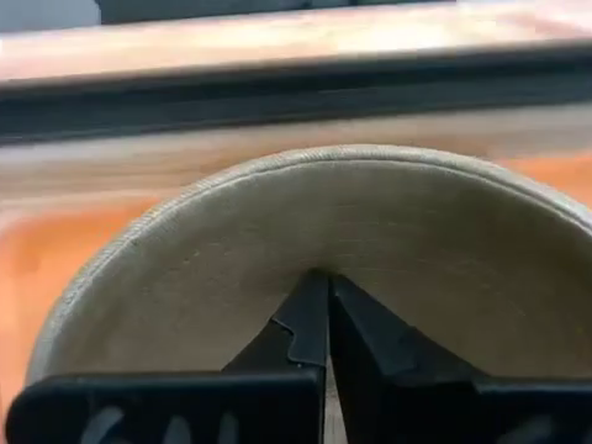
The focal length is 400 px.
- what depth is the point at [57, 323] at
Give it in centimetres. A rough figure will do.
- ~9 cm.
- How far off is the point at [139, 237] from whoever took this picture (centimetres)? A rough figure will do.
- ~9 cm.
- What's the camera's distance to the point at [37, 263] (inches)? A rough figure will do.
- ~7 in.
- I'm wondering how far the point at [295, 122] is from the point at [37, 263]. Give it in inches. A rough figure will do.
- ~5 in.
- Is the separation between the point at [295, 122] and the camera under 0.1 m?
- No.
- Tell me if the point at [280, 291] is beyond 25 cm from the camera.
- No.
